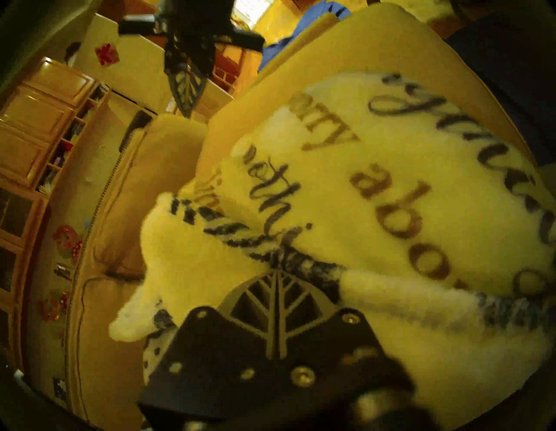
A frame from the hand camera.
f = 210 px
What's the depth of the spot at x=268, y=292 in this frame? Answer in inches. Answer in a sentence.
From the lens, the spot at x=268, y=292 is about 3.8 inches away.
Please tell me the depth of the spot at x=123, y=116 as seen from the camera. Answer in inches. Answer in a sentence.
Looking through the camera, the spot at x=123, y=116 is about 85.6 inches away.
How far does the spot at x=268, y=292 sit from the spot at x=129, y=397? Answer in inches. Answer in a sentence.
The distance from the spot at x=129, y=397 to the spot at x=268, y=292 is 22.9 inches.
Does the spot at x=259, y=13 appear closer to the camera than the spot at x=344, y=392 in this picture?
No
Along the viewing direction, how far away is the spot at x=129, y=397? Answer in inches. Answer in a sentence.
The distance between the camera and the spot at x=129, y=397 comes out to 14.7 inches.
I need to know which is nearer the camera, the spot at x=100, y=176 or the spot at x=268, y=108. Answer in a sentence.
In this photo, of the spot at x=100, y=176 and the spot at x=268, y=108, the one closer to the camera is the spot at x=268, y=108.
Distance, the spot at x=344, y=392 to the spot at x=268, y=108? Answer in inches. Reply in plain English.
Straight-line distance, the spot at x=344, y=392 to the spot at x=268, y=108: 19.7 inches.
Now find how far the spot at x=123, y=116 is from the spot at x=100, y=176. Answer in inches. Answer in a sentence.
Taking depth into account, the spot at x=100, y=176 and the spot at x=123, y=116 are 32.9 inches apart.
